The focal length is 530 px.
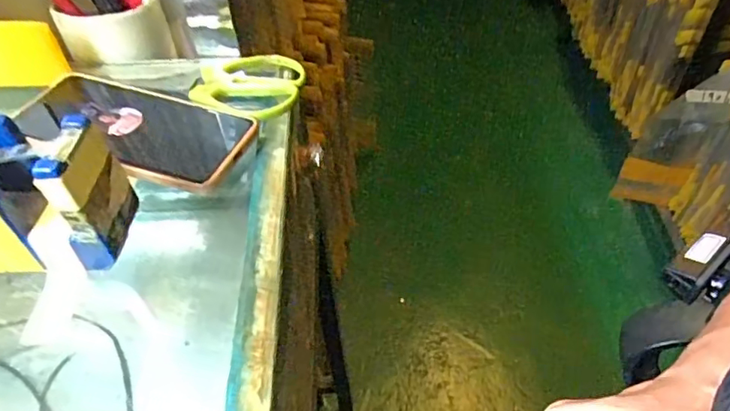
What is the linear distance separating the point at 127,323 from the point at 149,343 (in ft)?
0.10

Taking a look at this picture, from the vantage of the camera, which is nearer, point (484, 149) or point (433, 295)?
point (433, 295)

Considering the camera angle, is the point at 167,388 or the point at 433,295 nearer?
the point at 167,388

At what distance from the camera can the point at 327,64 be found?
1.05m

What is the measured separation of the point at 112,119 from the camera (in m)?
0.41

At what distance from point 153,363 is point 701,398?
41.5 cm

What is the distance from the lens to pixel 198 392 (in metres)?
0.45

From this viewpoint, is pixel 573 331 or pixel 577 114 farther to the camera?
pixel 577 114

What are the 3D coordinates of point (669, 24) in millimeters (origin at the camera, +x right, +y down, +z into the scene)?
(639, -380, 1062)

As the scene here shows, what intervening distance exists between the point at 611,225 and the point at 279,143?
1.01 meters

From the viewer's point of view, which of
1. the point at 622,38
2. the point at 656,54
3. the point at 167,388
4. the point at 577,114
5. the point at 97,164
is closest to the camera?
the point at 97,164

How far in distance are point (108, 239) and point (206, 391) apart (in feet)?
0.65

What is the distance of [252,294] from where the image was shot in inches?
12.53

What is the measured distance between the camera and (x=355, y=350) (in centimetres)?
108.1

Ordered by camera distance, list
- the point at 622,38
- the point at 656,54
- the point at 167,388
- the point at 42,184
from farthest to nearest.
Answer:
the point at 622,38
the point at 656,54
the point at 167,388
the point at 42,184

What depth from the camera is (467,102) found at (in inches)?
58.12

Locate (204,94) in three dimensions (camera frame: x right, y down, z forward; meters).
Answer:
(-0.119, -0.084, 0.428)

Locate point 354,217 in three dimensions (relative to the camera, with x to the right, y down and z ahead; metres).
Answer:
(-0.019, 0.030, 1.250)

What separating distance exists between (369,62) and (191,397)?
3.206 ft

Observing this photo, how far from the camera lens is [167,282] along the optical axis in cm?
51.5

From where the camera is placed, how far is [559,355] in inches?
40.92

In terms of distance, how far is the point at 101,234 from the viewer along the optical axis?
0.995 feet

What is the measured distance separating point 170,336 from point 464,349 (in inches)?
28.76
